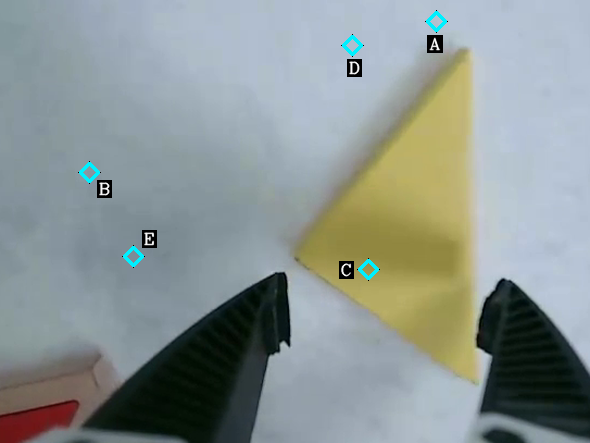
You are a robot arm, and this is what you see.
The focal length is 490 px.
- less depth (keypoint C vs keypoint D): Keypoint D
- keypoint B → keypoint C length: 8 centimetres
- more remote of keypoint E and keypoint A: Keypoint E
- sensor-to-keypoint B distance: 14 centimetres
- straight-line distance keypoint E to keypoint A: 11 centimetres
